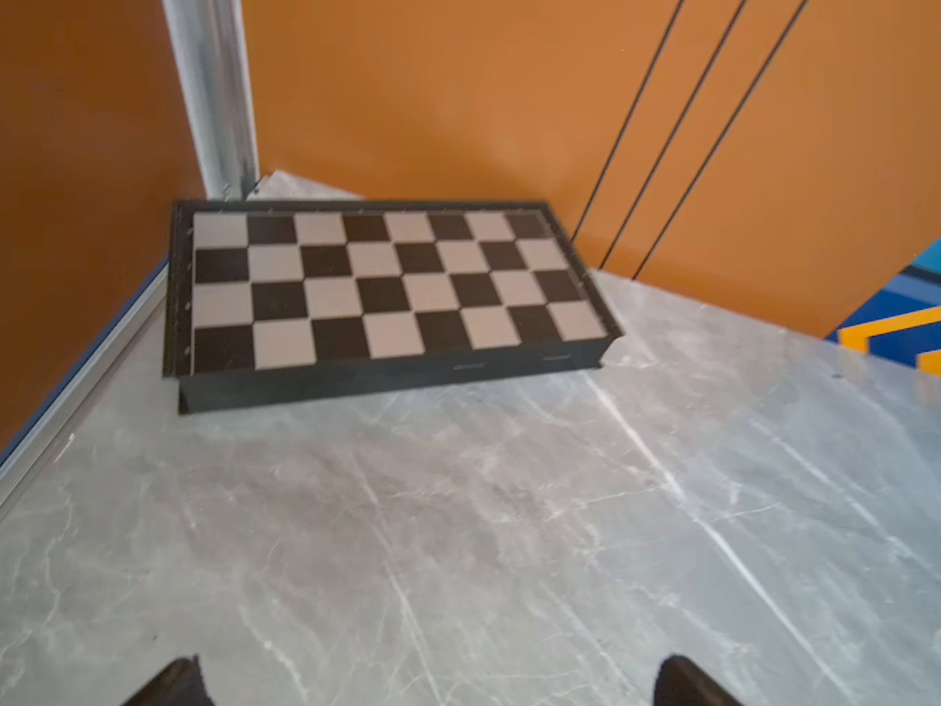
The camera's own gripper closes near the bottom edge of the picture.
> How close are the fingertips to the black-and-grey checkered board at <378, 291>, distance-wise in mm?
276
